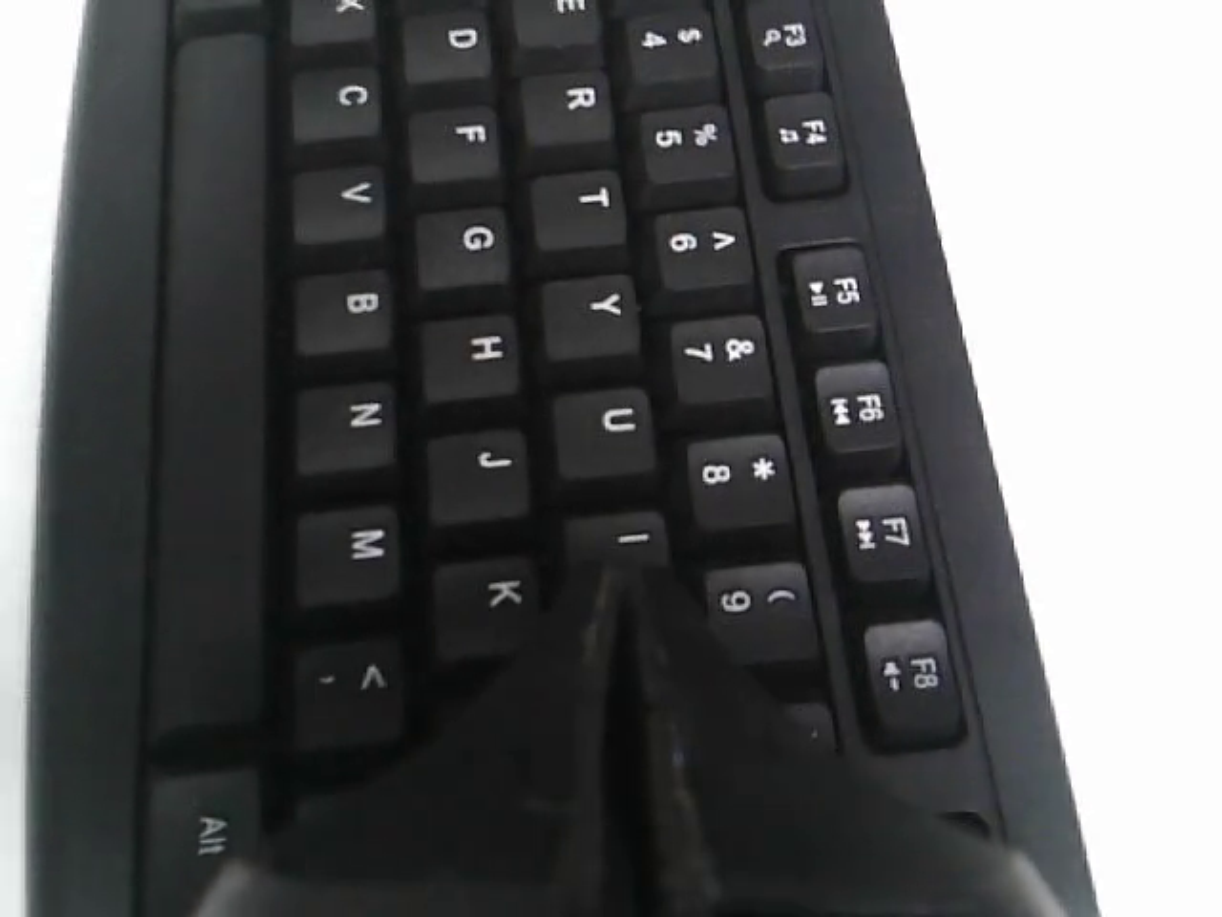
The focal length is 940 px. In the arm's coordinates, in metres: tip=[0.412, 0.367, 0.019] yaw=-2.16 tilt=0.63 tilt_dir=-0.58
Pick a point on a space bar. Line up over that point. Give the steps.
Space bar: at (205, 635)
Going straight down, the gripper lands at: (620, 684)
Gap right in the picture ≈ -0.057 m
Gap up in the picture ≈ 0.006 m
Picture right, in the arm's axes = (cos(yaw), sin(yaw)) = (cos(-2.16), sin(-2.16)) = (-0.556, -0.831)
Picture up, in the arm's axes = (-sin(yaw), cos(yaw)) = (0.831, -0.556)
Move = gap right * picture right + gap up * picture up = -0.057 * (-0.556, -0.831) + 0.006 * (0.831, -0.556) = (0.037, 0.044) m
Goal = tip + move = (0.412, 0.367) + (0.037, 0.044) = (0.449, 0.411) m
Length of the move = sqrt(0.037^2 + 0.044^2) = 0.057 m
Lined up to begin with (within 0.02 m)? 0.057 >= 0.02, so no
